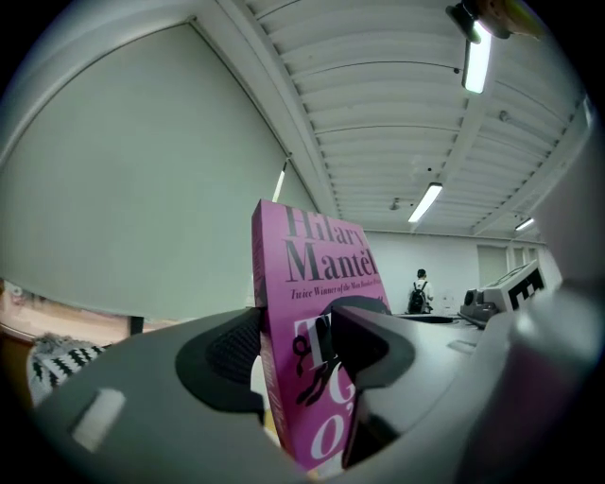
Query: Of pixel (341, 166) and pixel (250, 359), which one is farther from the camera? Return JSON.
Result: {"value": "pixel (341, 166)"}
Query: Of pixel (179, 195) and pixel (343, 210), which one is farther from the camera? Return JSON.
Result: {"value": "pixel (343, 210)"}
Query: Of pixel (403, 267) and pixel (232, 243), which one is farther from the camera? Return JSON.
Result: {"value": "pixel (403, 267)"}
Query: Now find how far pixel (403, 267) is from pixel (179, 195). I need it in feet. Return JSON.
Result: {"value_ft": 14}
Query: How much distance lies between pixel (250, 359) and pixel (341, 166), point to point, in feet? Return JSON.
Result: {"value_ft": 8}
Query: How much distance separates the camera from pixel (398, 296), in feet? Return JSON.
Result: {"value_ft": 10}
